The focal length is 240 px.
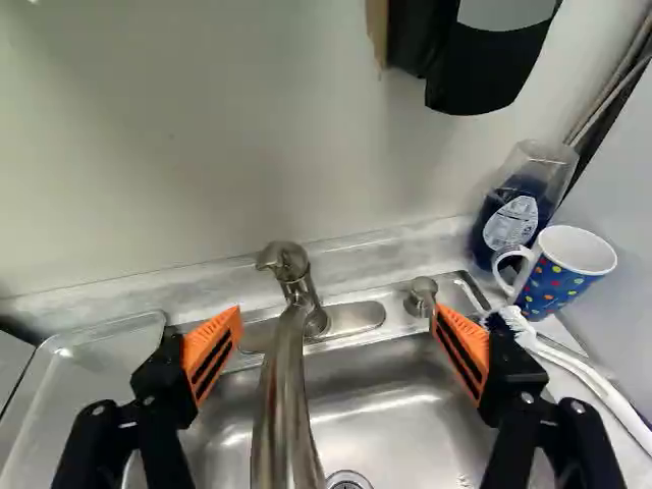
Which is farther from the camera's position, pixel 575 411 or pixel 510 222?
pixel 510 222

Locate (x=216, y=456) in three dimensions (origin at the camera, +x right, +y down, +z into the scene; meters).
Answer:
(-0.229, 0.391, 0.460)

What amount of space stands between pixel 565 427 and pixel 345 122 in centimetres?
31.8

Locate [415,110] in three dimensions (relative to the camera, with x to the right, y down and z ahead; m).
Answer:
(0.099, -0.178, 0.300)

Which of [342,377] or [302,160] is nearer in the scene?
[302,160]

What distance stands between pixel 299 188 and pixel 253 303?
245mm

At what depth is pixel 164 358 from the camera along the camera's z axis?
0.116m

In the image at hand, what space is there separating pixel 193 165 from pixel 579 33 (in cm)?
47.7

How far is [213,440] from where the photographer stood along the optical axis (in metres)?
0.468

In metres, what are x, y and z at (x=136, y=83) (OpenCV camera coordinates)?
(-0.197, -0.169, 0.233)

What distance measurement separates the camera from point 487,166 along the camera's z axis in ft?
1.239

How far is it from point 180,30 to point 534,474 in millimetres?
646

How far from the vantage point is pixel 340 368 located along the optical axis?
1.443 ft

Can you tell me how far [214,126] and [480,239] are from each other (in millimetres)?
432

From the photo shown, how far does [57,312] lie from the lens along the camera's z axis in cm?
40.5

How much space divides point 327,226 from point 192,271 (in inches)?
9.65

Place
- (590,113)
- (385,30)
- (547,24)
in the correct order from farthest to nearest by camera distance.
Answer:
(590,113)
(385,30)
(547,24)

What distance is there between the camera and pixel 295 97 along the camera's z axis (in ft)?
0.880

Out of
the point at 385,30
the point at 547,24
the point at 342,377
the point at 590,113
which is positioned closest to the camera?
the point at 547,24

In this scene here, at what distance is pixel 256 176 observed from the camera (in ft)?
1.076

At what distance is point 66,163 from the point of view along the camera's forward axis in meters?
0.271

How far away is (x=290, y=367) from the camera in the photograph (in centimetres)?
19.0

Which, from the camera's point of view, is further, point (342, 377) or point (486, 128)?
point (342, 377)
